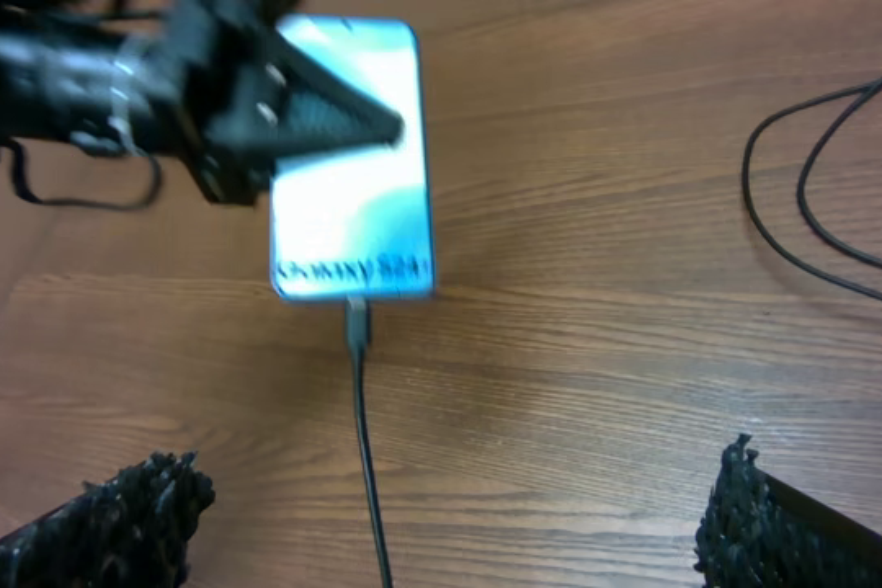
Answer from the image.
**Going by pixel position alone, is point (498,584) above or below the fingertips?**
below

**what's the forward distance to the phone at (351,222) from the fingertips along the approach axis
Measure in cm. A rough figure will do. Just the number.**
18

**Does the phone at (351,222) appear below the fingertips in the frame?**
no

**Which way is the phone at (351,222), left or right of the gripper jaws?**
left

